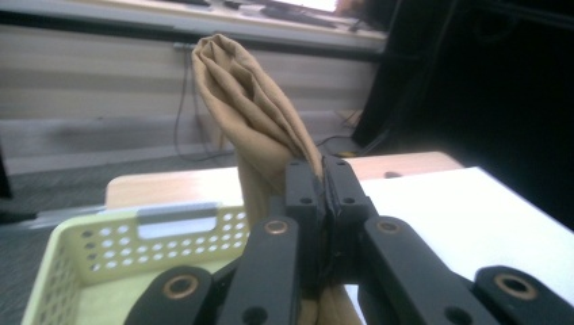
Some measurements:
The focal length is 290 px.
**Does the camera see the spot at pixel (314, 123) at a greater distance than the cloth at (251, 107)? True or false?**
true

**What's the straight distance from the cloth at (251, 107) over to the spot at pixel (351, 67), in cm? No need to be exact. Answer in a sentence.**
In the real scene, the cloth at (251, 107) and the spot at pixel (351, 67) are separated by 184 cm, point to point.

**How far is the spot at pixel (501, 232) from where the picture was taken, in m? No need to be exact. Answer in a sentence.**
From where the picture was taken, the spot at pixel (501, 232) is about 0.53 m away.

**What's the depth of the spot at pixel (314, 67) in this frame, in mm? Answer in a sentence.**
The estimated depth of the spot at pixel (314, 67) from the camera is 1706 mm.

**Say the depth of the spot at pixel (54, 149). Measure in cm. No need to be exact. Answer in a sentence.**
Seen from the camera, the spot at pixel (54, 149) lies at a depth of 138 cm.

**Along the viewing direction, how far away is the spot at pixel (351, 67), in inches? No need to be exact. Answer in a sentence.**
Along the camera's viewing axis, the spot at pixel (351, 67) is 72 in out.

